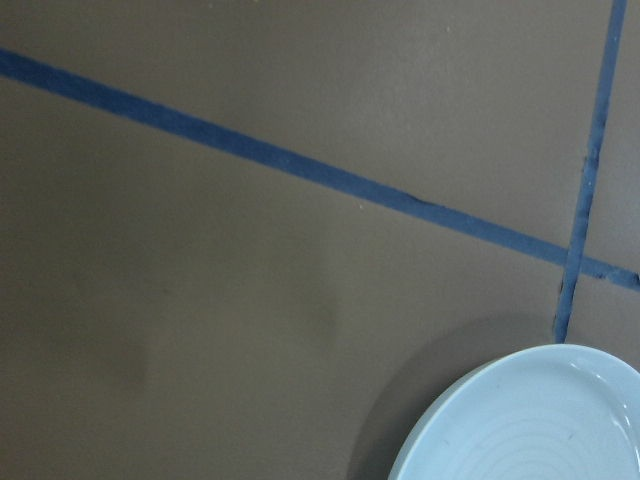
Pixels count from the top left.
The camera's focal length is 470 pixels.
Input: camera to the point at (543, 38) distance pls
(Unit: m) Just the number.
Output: 0.248
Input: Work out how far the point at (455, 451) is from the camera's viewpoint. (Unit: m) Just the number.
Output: 0.221
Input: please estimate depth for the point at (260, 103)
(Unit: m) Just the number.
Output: 0.203
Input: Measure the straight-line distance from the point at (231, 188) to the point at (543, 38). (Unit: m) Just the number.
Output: 0.186
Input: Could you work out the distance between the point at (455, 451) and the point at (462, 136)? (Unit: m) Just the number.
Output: 0.153
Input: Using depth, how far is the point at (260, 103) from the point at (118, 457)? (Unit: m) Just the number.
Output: 0.157
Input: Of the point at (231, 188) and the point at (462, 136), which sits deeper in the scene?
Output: point at (462, 136)
